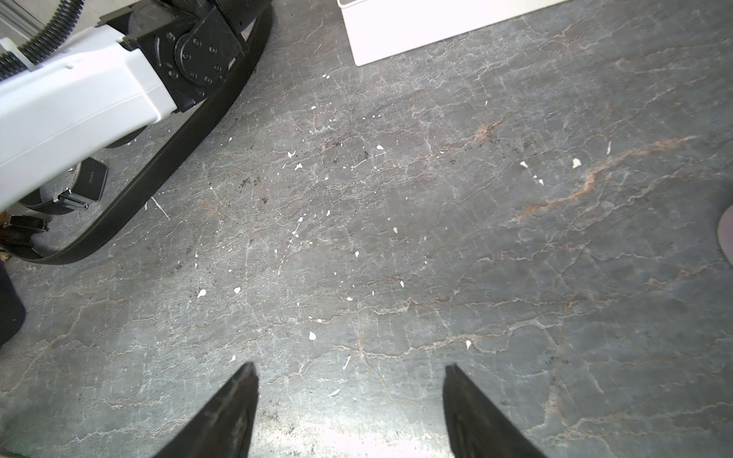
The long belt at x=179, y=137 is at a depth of 37.9 cm.
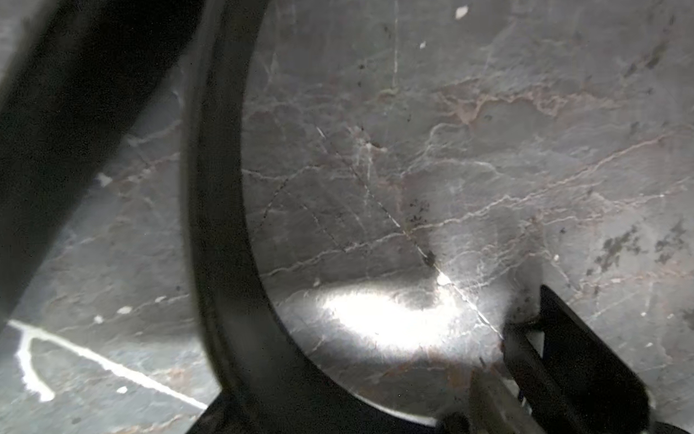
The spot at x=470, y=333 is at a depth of 11.6 cm.
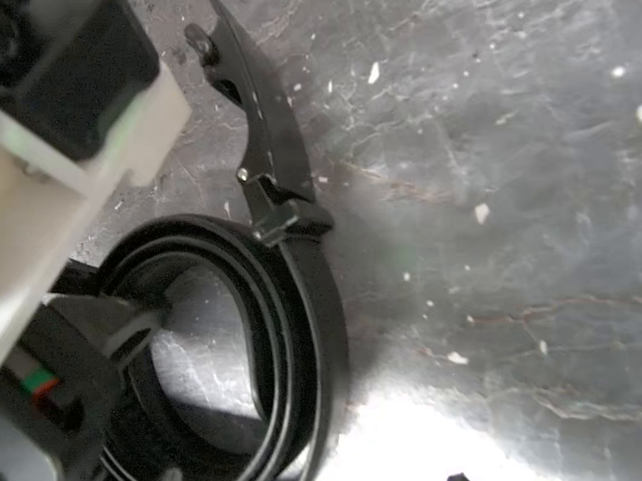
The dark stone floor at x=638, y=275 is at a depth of 12.0 cm.
